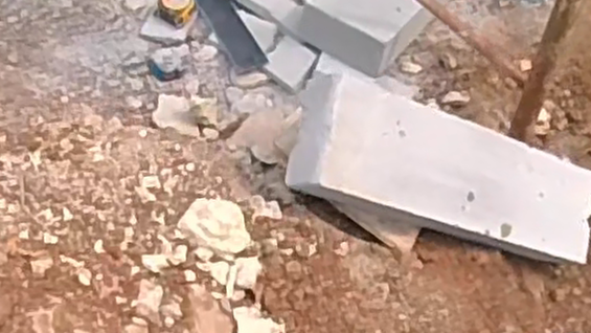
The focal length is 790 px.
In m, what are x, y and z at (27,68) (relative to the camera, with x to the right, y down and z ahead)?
(-0.588, -0.215, 1.722)

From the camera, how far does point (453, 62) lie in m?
1.865

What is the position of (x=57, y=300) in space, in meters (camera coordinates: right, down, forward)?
(-0.302, 0.169, 0.995)

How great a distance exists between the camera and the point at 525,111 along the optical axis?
149.6cm

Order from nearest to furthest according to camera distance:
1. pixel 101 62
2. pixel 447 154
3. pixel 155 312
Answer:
pixel 155 312 < pixel 447 154 < pixel 101 62

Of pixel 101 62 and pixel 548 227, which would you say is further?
pixel 101 62

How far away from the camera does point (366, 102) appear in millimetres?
1238

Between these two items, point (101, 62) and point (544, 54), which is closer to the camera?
point (544, 54)

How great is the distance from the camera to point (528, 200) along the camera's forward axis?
4.768ft

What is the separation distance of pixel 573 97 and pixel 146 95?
38.28 inches

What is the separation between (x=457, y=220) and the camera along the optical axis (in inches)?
52.99

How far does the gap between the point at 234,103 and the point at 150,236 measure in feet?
2.197

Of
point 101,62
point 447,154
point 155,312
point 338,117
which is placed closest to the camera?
point 155,312

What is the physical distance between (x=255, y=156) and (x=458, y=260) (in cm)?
45.6

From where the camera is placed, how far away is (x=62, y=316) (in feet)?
3.248

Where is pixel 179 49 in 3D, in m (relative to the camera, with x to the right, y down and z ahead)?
(-0.266, -0.267, 1.810)

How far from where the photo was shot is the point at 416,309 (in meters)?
1.309

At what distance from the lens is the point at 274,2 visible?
1.938 m

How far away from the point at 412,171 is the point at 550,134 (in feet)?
2.042

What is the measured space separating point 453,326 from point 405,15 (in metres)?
0.721

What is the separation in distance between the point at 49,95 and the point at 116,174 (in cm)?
54.5

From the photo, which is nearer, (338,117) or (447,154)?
(338,117)

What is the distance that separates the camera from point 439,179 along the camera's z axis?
1.330 meters
